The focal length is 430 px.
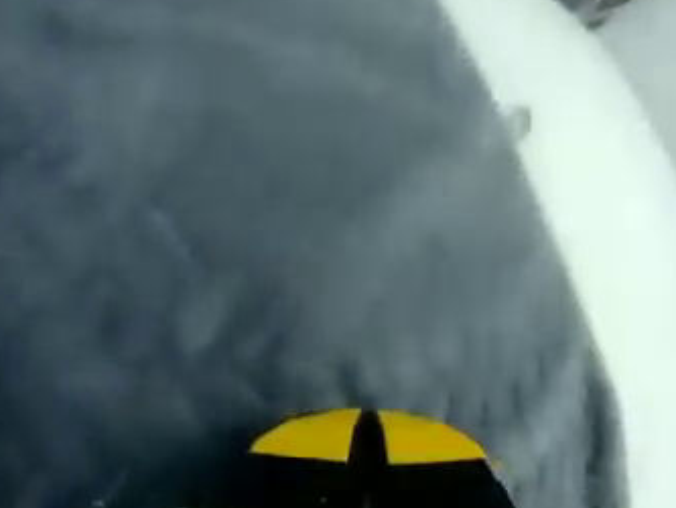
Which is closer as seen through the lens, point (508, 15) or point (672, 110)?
point (508, 15)

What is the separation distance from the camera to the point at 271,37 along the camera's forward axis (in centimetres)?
16.5

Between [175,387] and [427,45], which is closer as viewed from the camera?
[175,387]

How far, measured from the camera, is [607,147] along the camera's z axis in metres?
0.416

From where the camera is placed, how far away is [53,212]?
93 millimetres

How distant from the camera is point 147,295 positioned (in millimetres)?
100

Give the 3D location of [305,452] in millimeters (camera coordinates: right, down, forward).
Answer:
(-7, 43, 86)

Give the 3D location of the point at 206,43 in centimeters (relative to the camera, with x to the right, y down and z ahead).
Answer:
(-5.1, -7.9, 14.5)

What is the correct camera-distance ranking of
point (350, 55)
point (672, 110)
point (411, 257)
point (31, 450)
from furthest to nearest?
point (672, 110), point (350, 55), point (411, 257), point (31, 450)

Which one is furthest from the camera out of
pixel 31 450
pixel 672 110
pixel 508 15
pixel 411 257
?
pixel 672 110

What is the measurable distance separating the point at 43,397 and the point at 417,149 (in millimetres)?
169

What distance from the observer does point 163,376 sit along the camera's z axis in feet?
0.308

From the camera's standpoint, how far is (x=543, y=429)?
0.158 metres

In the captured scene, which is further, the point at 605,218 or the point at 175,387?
the point at 605,218

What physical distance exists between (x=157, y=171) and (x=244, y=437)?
76 mm

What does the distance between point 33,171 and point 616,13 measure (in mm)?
3124

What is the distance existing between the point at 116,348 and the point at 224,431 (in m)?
0.032

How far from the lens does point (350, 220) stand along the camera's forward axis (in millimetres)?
147

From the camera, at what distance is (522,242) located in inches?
7.98

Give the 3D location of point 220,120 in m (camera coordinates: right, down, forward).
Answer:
(-0.039, -0.043, 0.134)

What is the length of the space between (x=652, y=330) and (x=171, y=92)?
1.195ft

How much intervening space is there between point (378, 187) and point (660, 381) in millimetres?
282

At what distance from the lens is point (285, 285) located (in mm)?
123
